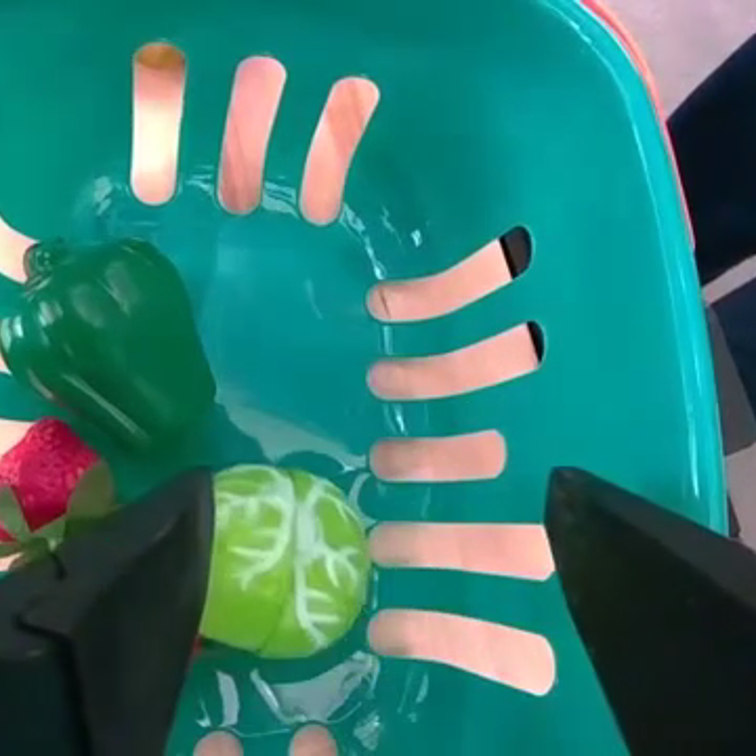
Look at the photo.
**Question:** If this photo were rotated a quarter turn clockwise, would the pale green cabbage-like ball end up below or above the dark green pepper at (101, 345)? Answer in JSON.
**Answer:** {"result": "below"}

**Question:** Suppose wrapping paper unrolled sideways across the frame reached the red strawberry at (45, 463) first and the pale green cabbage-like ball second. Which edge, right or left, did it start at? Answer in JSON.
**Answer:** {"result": "left"}

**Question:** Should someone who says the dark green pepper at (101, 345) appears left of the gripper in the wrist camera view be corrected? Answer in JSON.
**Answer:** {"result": "no"}

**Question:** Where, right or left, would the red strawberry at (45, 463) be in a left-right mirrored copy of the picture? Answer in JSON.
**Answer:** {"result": "right"}

